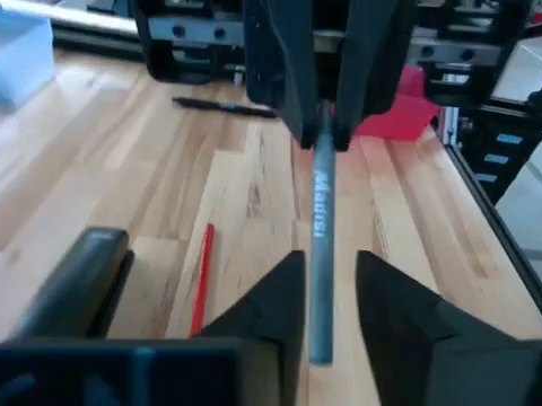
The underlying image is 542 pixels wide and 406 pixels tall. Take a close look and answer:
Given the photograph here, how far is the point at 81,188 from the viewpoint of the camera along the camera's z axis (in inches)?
14.07

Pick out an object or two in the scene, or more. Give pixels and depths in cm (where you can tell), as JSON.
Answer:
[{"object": "slim grey pen", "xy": [318, 226]}, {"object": "red pencil", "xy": [201, 281], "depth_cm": 29.3}]

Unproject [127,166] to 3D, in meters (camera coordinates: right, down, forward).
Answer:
(-0.147, -0.038, 0.391)

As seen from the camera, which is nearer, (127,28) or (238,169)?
(238,169)

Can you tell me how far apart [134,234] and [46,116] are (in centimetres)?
21.8

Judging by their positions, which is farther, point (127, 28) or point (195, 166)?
point (127, 28)

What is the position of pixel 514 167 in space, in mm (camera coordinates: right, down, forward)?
(461, -68, 653)

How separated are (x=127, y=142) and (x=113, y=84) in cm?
14.6

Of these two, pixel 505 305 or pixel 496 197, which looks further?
pixel 496 197

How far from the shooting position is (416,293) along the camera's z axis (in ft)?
0.24

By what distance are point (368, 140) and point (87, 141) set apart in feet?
1.14

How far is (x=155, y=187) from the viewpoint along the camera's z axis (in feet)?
1.22

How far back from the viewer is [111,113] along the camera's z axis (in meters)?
0.46

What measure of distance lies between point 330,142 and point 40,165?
341 millimetres

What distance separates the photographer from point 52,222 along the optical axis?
0.32 metres

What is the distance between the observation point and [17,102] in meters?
0.44

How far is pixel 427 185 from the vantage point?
17.29 inches

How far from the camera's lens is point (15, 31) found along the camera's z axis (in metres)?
0.50
